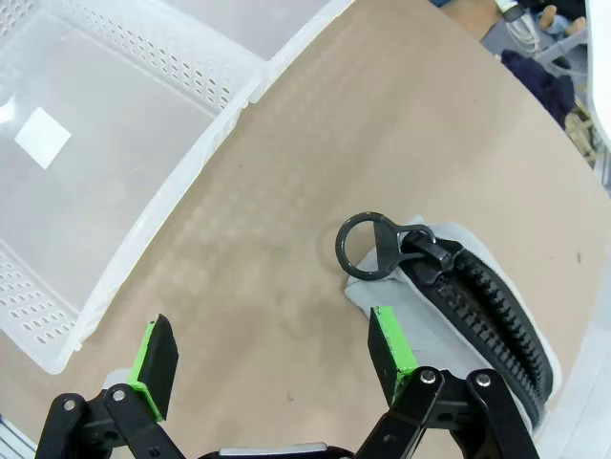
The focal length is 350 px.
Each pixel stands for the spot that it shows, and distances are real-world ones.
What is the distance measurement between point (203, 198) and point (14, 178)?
19.1 centimetres

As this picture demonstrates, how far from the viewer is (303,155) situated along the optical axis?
0.271m

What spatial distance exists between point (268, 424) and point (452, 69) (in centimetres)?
34.7

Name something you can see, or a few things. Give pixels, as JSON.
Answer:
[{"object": "black curved zipper band", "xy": [476, 286]}, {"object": "basket", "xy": [181, 159]}]

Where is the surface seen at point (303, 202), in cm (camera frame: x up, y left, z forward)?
(2.9, -0.2, 26.5)

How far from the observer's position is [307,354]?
24.5 centimetres

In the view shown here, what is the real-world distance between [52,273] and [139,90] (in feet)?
0.586

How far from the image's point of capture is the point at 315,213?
26.3 cm

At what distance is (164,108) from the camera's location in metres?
0.274

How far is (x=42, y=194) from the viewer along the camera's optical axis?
0.250 m

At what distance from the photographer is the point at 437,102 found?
275mm

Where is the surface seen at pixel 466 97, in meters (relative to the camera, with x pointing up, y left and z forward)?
(0.130, -0.152, 0.276)

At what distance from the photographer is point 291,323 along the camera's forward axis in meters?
0.249

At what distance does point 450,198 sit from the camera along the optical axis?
0.263 meters

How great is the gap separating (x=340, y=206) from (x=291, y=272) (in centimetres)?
6.2
